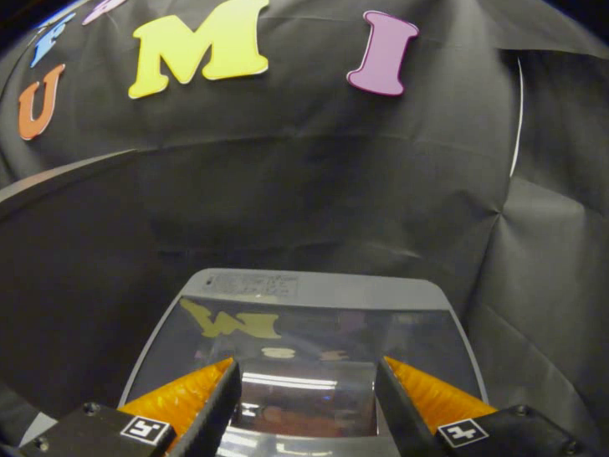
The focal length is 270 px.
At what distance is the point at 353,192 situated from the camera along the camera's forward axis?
0.702 meters

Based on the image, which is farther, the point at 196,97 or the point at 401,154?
the point at 401,154

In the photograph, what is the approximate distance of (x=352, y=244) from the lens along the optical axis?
78.6cm

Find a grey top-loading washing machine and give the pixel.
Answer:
[320, 290]

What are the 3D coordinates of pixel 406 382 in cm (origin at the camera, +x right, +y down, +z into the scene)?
(5.1, 8.6, 10.5)

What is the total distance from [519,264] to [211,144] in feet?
2.618

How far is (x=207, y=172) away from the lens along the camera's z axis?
0.639 meters

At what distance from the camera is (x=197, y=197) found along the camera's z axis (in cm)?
67.6

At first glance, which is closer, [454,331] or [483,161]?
[454,331]

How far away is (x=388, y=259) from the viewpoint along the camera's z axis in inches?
30.54

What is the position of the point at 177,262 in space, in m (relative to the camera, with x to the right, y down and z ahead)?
(-0.407, 0.113, 0.790)

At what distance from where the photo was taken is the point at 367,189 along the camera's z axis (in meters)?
0.699

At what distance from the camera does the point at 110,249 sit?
25.3 centimetres

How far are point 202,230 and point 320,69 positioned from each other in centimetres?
57.7

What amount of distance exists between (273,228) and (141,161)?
1.420ft

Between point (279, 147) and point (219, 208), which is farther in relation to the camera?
point (219, 208)

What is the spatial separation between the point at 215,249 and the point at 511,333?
852 millimetres

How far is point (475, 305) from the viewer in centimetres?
58.5
